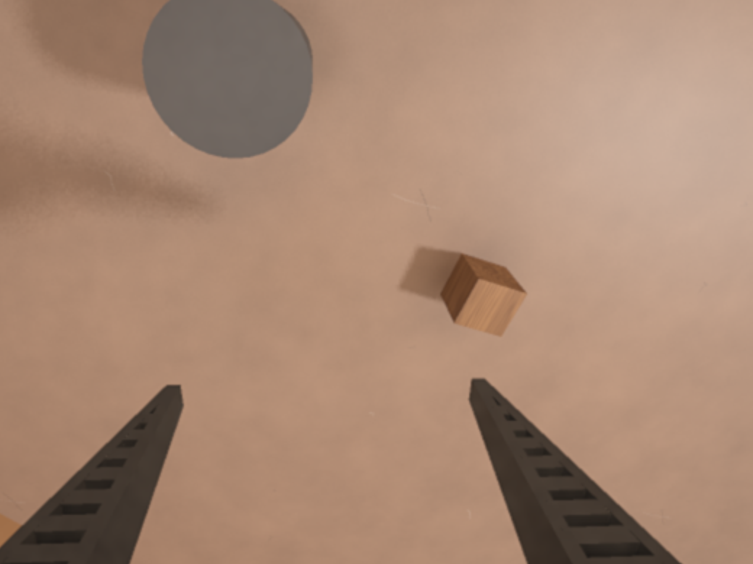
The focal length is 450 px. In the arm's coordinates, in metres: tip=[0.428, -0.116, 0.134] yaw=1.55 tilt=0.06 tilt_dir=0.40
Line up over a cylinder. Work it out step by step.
Cylinder: pixel (228, 70)
Spot straight below the gripper: (321, 238)
Error right in the image: about -0.025 m
Error up in the image: about 0.081 m
Image right, in the arm's axes = (cos(yaw), sin(yaw)) = (cos(1.55), sin(1.55)) = (0.021, 1.000)
Image up, in the arm's axes = (-sin(yaw), cos(yaw)) = (-1.000, 0.021)
Move = error right * image right + error up * image up = -0.025 * (0.021, 1.000) + 0.081 * (-1.000, 0.021) = (-0.082, -0.023) m
Goal = tip + move = (0.428, -0.116) + (-0.082, -0.023) = (0.346, -0.139) m
Length of the move = sqrt((-0.082)^2 + (-0.023)^2) = 0.085 m
Lined up already (within 0.02 m)? 0.085 >= 0.02, so no
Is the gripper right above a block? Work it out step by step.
Block: pixel (482, 295)
Spot straight below the gripper: (321, 238)
Error right in the image: about 0.070 m
Error up in the image: about -0.018 m
Image right, in the arm's axes = (cos(yaw), sin(yaw)) = (cos(1.55), sin(1.55)) = (0.021, 1.000)
Image up, in the arm's axes = (-sin(yaw), cos(yaw)) = (-1.000, 0.021)
Move = error right * image right + error up * image up = 0.070 * (0.021, 1.000) + (-0.018) * (-1.000, 0.021) = (0.019, 0.070) m
Goal = tip + move = (0.428, -0.116) + (0.019, 0.070) = (0.447, -0.046) m
Length of the move = sqrt(0.019^2 + 0.070^2) = 0.073 m
Lined up (within 0.02 m)? 0.073 >= 0.02, so no
